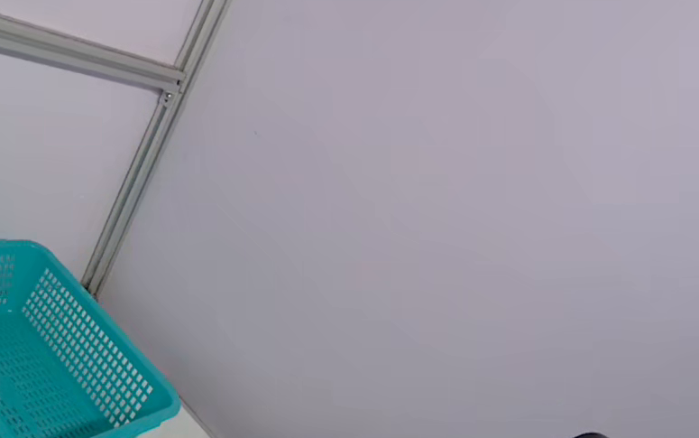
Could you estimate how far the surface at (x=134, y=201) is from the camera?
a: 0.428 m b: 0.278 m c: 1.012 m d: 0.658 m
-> c
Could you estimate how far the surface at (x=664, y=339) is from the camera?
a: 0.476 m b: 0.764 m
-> b
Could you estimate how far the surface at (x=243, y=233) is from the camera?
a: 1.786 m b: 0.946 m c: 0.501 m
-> b
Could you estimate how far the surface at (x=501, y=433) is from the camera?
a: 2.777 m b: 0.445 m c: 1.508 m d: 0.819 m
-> d
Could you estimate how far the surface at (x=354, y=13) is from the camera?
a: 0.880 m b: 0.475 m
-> a
